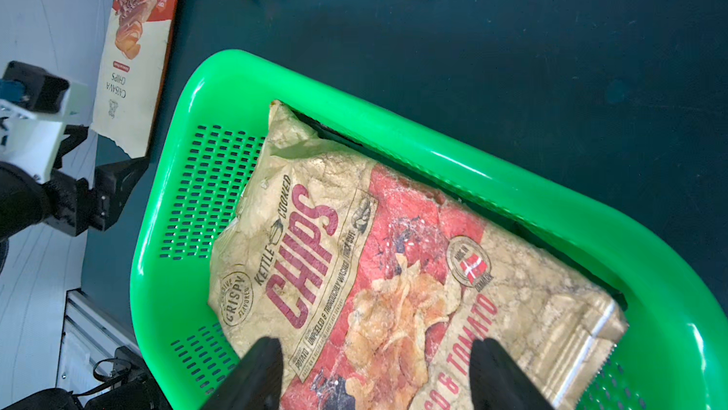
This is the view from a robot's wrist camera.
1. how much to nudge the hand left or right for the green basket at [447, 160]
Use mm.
38mm to the right
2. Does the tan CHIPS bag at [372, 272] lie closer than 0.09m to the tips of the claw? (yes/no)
no
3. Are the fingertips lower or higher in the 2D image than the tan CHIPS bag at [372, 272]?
lower
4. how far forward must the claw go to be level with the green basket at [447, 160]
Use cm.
8.7cm
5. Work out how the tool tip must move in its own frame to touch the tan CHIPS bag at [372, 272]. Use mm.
1mm to the right, 76mm down, 116mm forward
